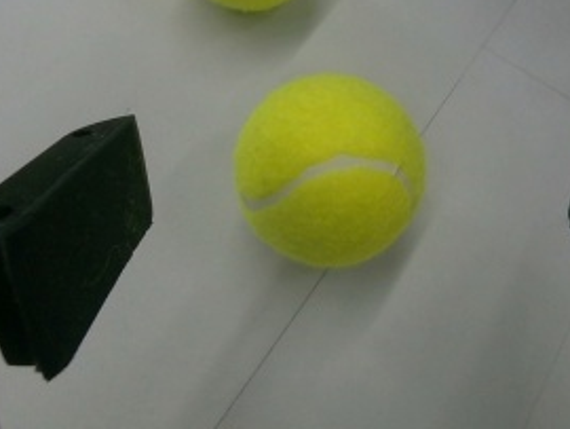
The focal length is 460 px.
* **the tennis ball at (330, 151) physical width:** 61 mm
